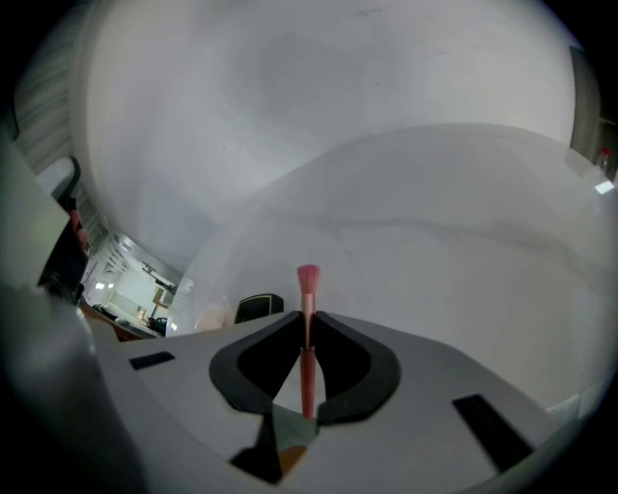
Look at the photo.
Euclidean distance the point at (297,290) to the pink makeup brush at (307,343): 3.3 inches.
depth excess of the point at (297,290) over the pink makeup brush at (307,343): 3.2 inches.
distance camera to the point at (198,238): 37.7 inches.
relative depth the point at (288,253) wrt the point at (282,307): 2.4 inches.
